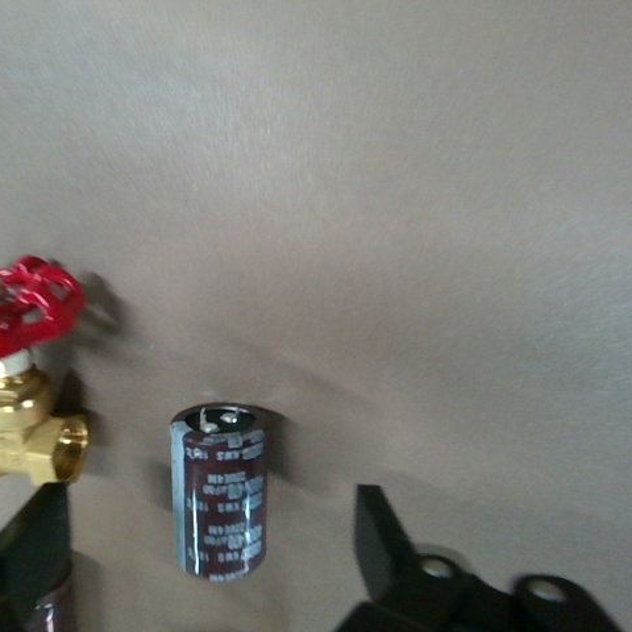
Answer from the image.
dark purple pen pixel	not visible
dark brown capacitor pixel	column 223, row 490
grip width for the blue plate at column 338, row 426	not in this picture
